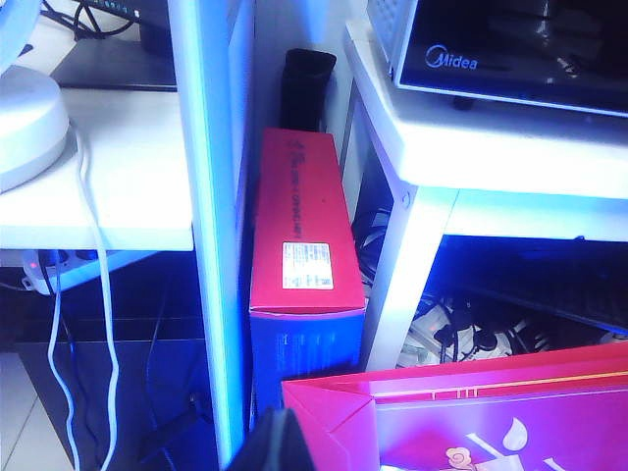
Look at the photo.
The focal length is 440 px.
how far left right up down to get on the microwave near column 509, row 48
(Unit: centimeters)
right 15.3 cm, then up 3.8 cm

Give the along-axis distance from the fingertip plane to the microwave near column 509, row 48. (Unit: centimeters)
31.5 cm

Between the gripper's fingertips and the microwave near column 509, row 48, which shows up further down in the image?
the gripper's fingertips

